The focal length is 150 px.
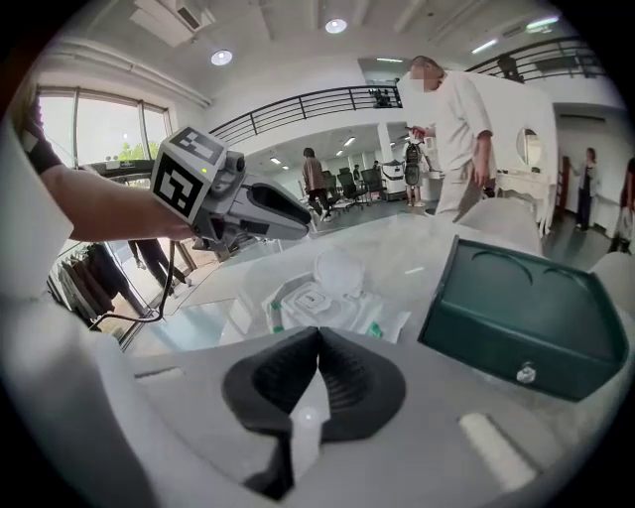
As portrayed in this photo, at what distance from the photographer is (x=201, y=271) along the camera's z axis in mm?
2825

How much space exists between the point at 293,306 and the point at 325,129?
5071mm

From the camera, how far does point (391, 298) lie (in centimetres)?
21.8

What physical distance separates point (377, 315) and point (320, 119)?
520.7 centimetres

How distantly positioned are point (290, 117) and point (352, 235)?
513.2 centimetres

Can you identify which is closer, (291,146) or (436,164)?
(436,164)

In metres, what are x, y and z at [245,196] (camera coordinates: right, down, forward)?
(-0.090, -0.068, 0.167)

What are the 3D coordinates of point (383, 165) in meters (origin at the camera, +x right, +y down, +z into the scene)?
(1.808, -2.425, 3.615)

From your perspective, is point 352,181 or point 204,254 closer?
point 204,254

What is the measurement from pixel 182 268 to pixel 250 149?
3838 millimetres

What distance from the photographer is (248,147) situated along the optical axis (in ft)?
12.293

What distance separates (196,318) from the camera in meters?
1.424

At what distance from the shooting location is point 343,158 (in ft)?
18.524

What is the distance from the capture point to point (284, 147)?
428.3cm

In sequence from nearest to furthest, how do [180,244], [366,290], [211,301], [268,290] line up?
[366,290] < [268,290] < [211,301] < [180,244]

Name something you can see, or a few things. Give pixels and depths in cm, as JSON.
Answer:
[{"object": "pack", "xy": [317, 307], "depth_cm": 19.8}]

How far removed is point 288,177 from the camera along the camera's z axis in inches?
244.92

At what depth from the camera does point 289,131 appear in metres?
3.643
